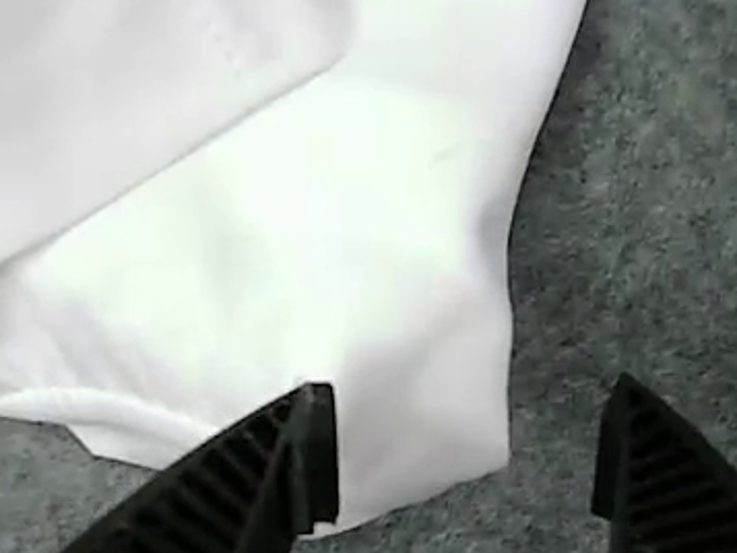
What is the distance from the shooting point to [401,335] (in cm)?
14.5

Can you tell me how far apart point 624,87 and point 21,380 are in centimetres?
11.8

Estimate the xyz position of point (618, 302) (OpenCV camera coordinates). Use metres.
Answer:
(0.046, 0.005, 0.173)

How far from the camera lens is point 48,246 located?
0.509 feet

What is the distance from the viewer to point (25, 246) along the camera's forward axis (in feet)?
0.501

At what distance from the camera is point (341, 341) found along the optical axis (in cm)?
14.6

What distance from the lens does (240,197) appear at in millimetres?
155

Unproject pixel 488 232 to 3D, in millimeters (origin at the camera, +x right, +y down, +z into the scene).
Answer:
(19, -7, 147)

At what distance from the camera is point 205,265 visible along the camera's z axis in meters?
0.155

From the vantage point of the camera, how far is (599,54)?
0.164 meters

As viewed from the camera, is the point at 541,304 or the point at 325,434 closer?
the point at 325,434

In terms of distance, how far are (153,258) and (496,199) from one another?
5.7 cm

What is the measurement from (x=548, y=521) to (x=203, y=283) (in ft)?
0.266

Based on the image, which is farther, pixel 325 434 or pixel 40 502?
pixel 40 502

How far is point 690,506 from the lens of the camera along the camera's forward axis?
0.104 m

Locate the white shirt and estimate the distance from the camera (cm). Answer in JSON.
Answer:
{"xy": [213, 85], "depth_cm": 15.2}
